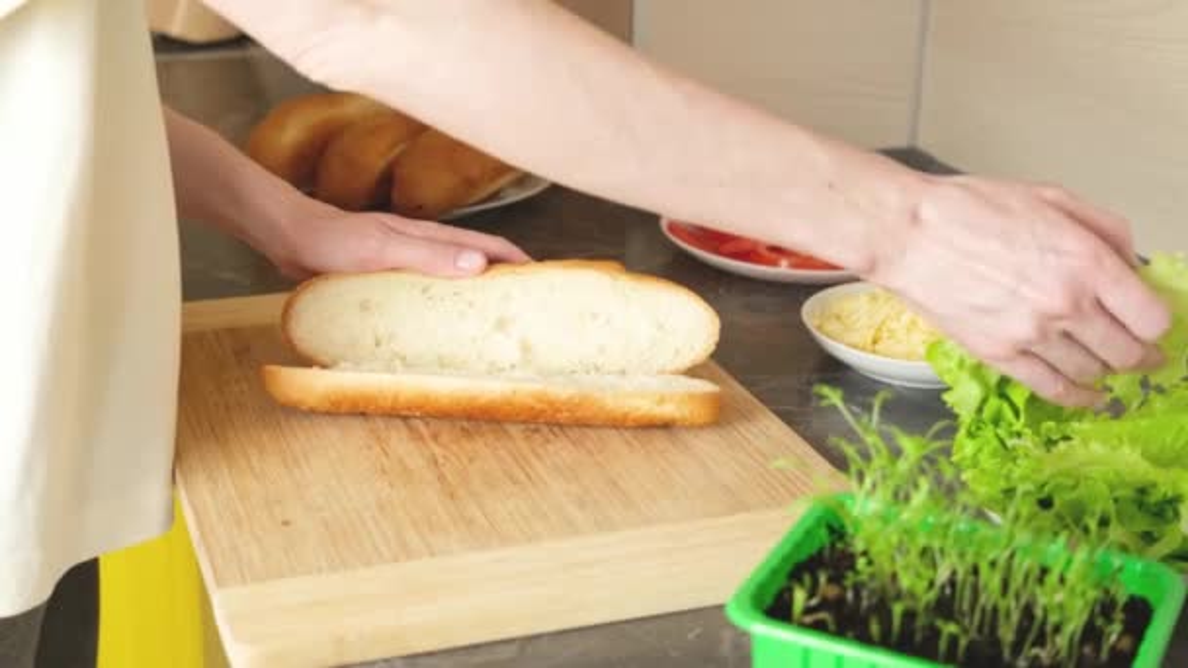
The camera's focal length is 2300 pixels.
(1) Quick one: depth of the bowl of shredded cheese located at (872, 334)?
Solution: Approximately 137.5 centimeters.
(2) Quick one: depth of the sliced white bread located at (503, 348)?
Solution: Approximately 132.1 centimeters.
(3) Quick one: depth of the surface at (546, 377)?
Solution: Approximately 130.7 centimeters.
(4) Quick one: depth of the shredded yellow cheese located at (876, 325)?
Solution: Approximately 137.9 centimeters.
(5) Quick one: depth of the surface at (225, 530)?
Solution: Approximately 116.3 centimeters.
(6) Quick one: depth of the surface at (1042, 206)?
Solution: Approximately 105.9 centimeters.
